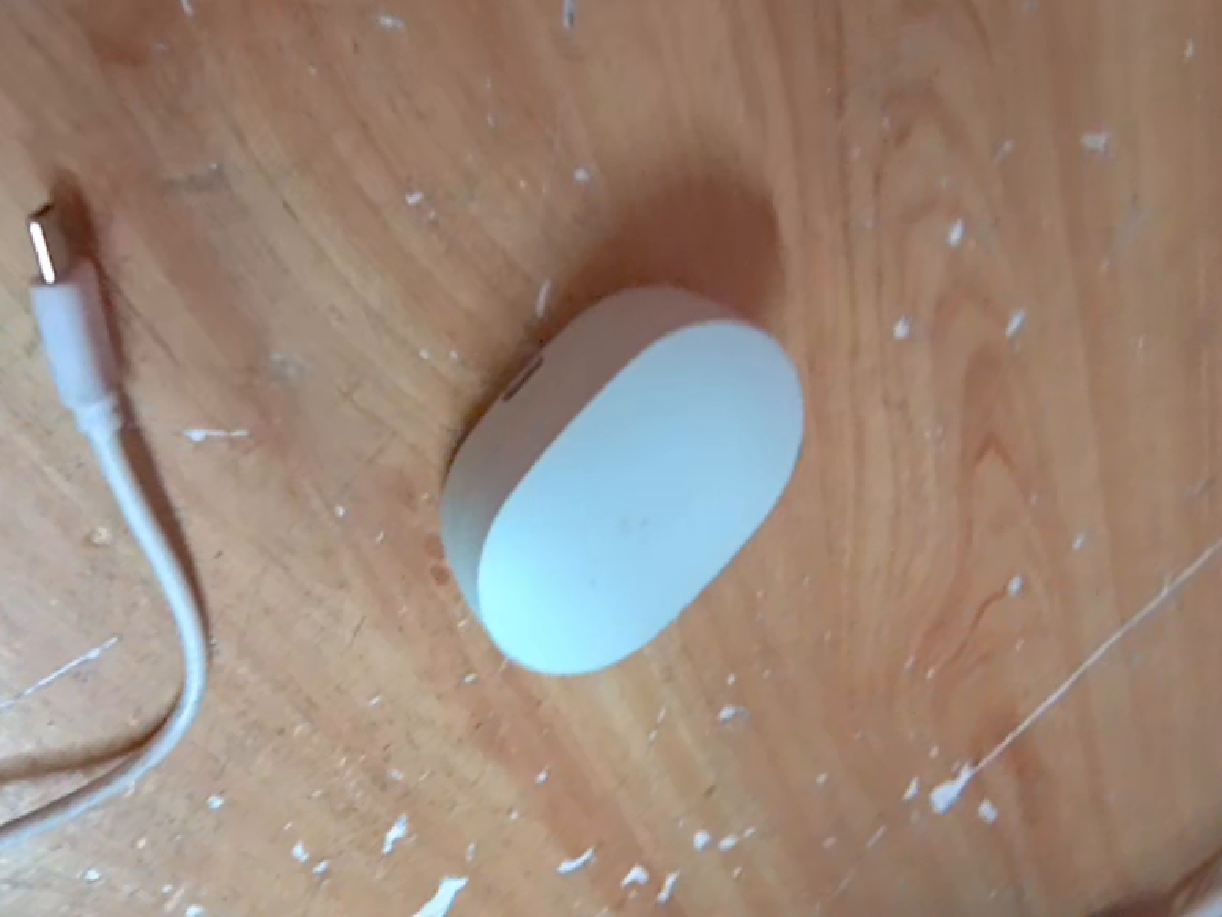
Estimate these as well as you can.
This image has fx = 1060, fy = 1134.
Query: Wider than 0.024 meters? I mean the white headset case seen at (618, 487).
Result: Yep
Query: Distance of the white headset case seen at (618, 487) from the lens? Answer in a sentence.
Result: The white headset case seen at (618, 487) sits about 0.153 meters away.
